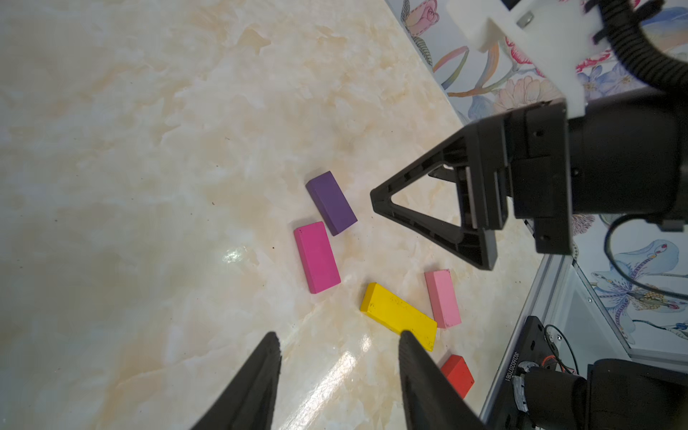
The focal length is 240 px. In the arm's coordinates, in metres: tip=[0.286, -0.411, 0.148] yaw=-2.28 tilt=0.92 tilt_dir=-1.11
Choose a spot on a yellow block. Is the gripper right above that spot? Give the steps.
Yellow block: pixel (383, 306)
Where the gripper would land: (269, 323)
Offset right in the picture ≈ 0.110 m
Offset up in the picture ≈ 0.013 m
Picture right, in the arm's axes = (cos(yaw), sin(yaw)) = (cos(-2.28), sin(-2.28)) = (-0.651, -0.759)
Picture up, in the arm's axes = (-sin(yaw), cos(yaw)) = (0.759, -0.651)
Move = offset right · picture right + offset up · picture up = 0.110 · (-0.651, -0.759) + 0.013 · (0.759, -0.651) = (-0.062, -0.092) m
New position = tip + move = (0.286, -0.411) + (-0.062, -0.092) = (0.224, -0.503) m
Distance to move = √((-0.062)² + (-0.092)²) = 0.111 m
Lined up (within 0.02 m)? 0.111 ≥ 0.02, so no
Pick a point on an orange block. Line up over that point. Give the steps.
Orange block: pixel (455, 369)
Where the gripper would land: (269, 323)
Offset right in the picture ≈ 0.205 m
Offset up in the picture ≈ -0.050 m
Picture right, in the arm's axes = (cos(yaw), sin(yaw)) = (cos(-2.28), sin(-2.28)) = (-0.651, -0.759)
Picture up, in the arm's axes = (-sin(yaw), cos(yaw)) = (0.759, -0.651)
Move = offset right · picture right + offset up · picture up = 0.205 · (-0.651, -0.759) + (-0.050) · (0.759, -0.651) = (-0.171, -0.123) m
New position = tip + move = (0.286, -0.411) + (-0.171, -0.123) = (0.115, -0.534) m
Distance to move = √((-0.171)² + (-0.123)²) = 0.211 m
Lined up already (within 0.02 m)? 0.211 ≥ 0.02, so no
